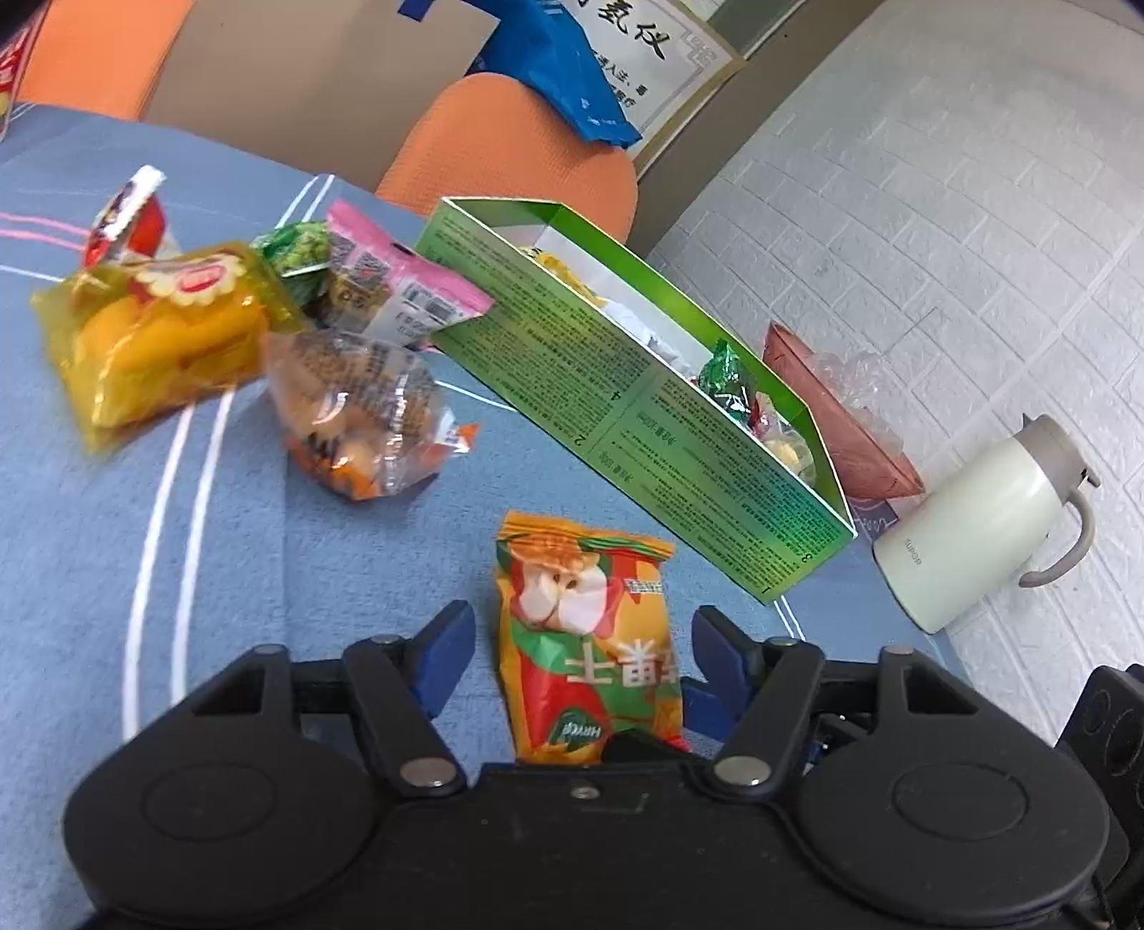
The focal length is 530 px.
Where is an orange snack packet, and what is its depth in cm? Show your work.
Pixel: (587, 637)
Opposite edges: (497, 641), (671, 629)
Apparent span = √((671 - 497)² + (641 - 629)²) = 174 px
Physical span ≈ 5.0 cm
Depth = focal length · physical span / apparent span = 530 · 5.0 / 174 = 15.2 cm
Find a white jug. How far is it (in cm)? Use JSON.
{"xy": [987, 523], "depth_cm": 40.8}
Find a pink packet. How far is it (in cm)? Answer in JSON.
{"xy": [401, 294], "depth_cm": 19.4}
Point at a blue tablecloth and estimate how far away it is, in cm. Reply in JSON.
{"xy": [215, 559], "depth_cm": 11.9}
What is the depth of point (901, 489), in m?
0.466
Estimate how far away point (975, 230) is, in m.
0.536
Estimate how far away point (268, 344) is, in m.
0.134
